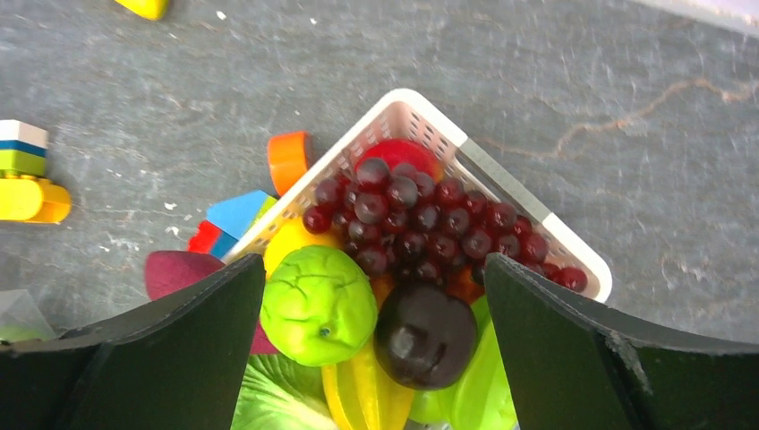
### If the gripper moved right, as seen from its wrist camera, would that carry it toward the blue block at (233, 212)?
no

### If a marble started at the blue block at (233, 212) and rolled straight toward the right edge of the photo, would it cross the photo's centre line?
yes

